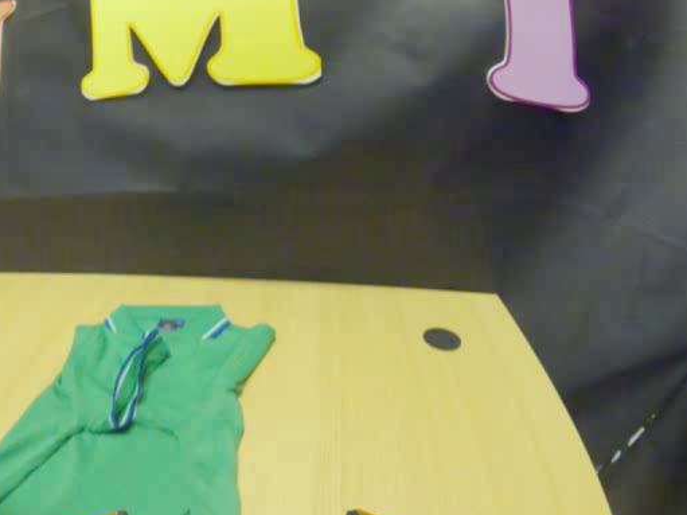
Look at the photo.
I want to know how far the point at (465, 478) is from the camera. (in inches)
Approximately 14.1 in.
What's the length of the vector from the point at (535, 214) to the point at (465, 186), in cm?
Approximately 12.5 cm.
